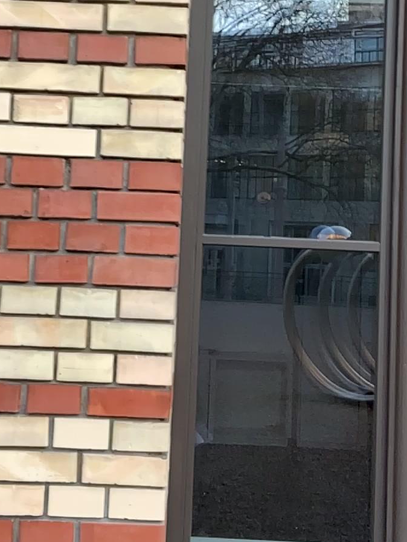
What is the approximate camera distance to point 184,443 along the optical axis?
8.24 feet

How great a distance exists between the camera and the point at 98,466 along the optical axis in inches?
83.5

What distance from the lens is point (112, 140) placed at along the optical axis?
2084 millimetres

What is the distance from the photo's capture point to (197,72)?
92.1 inches

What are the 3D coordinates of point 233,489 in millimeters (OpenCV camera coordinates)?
(88, 622, 2875)

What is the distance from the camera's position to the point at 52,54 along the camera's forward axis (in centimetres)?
208

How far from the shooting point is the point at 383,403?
240 cm

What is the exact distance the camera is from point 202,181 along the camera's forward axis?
7.82 ft

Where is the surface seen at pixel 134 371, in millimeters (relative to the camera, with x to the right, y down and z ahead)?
(-149, 214, 2116)

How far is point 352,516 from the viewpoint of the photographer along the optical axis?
2.92 m

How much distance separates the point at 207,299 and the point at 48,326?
51cm

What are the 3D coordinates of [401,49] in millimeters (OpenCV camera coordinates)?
(488, -540, 2329)

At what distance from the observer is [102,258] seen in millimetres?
2097
